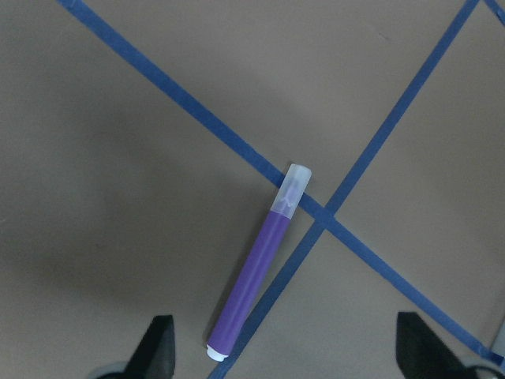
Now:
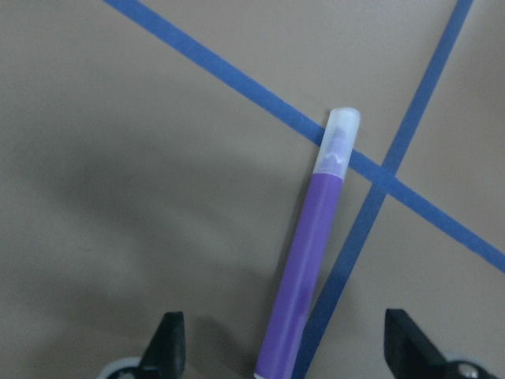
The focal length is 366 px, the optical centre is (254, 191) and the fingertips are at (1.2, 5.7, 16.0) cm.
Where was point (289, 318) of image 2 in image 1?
[236, 311]
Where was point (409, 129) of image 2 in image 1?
[351, 182]
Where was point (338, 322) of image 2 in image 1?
[272, 317]
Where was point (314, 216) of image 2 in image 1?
[265, 241]
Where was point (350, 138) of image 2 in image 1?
[301, 188]
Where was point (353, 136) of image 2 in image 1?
[304, 187]
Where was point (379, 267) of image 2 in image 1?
[310, 281]
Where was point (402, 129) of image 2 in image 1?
[346, 180]
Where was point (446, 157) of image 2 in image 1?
[377, 205]
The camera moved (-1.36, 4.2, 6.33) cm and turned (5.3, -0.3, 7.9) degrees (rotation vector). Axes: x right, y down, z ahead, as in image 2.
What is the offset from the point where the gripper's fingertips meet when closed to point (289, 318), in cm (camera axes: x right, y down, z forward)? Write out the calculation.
Match in image 1: (236, 311)
Lens distortion: small
With the camera's turn undone = (236, 311) rotated by (-5.3, 0.3, -7.9) degrees = (257, 351)
Parallax in y = 351 − 318 = 33 px
Pixels from centre = 351 − 191 = 160 px
Depth = (focal length × move down − pixels from centre × move ahead) ÷ parallax = (366 × 4.2 − 160 × 6.33) ÷ 33 = (1537.2 − 1012.8) ÷ 33 = 524.4 ÷ 33 = 15.9 cm
Right of the camera = (x − centre x) × depth ÷ focal length = (289 − 254) × 15.9 ÷ 366 = 1.5 cm
Down from the camera = (y − centre y) × depth ÷ focal length = (318 − 191) × 15.9 ÷ 366 = 5.5 cm
From the fingertips = (right, down, depth) − fingertips = (1.5, 5.5, 15.9) − (1.2, 5.7, 16.0) = (0.3, -0.2, -0.1) cm
Is that point where the fingertips would close? yes
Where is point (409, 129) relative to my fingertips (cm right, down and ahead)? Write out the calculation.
Match in image 1: (351, 182)
Lens distortion: small
With the camera's turn undone = (351, 182) rotated by (-5.3, 0.3, -7.9) degrees = (353, 202)
Parallax in y = 202 − 129 = 73 px
Pixels from centre = 202 − 191 = 11 px
Depth = (focal length × move down − pixels from centre × move ahead) ÷ parallax = (366 × 4.2 − 11 × 6.33) ÷ 73 = (1537.2 − 69.63) ÷ 73 = 1467.57 ÷ 73 = 20.1 cm
Right of the camera = (x − centre x) × depth ÷ focal length = (409 − 254) × 20.1 ÷ 366 = 8.5 cm
Down from the camera = (y − centre y) × depth ÷ focal length = (129 − 191) × 20.1 ÷ 366 = -3.4 cm
From the fingertips = (right, down, depth) − fingertips = (8.5, -3.4, 20.1) − (1.2, 5.7, 16.0) = (7.3, -9.1, 4.1) cm
Is that point where the fingertips would close? no
